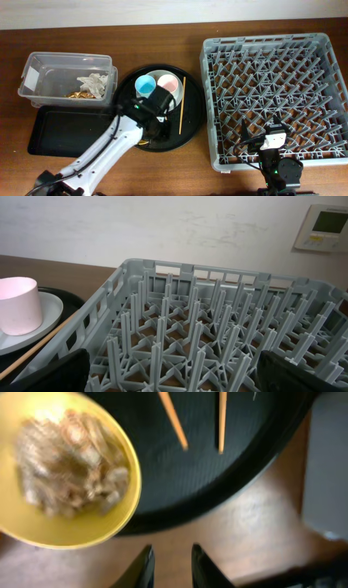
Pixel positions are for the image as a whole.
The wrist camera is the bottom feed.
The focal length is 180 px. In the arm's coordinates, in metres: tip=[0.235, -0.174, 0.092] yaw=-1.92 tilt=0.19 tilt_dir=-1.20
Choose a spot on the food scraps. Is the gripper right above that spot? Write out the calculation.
Food scraps: at (66, 462)
Spot straight below the gripper: (160, 490)
Gap right in the picture ≈ -0.087 m
Gap up in the picture ≈ 0.033 m
Picture right, in the arm's axes = (cos(yaw), sin(yaw)) = (cos(-1.92), sin(-1.92)) = (-0.342, -0.940)
Picture up, in the arm's axes = (-sin(yaw), cos(yaw)) = (0.940, -0.342)
Move = gap right × picture right + gap up × picture up = -0.087 × (-0.342, -0.940) + 0.033 × (0.940, -0.342) = (0.061, 0.070) m
Goal = tip + move = (0.235, -0.174) + (0.061, 0.070) = (0.296, -0.104) m
Distance to move = √(0.061² + 0.070²) = 0.093 m
Lined up (within 0.02 m)? 0.093 ≥ 0.02, so no
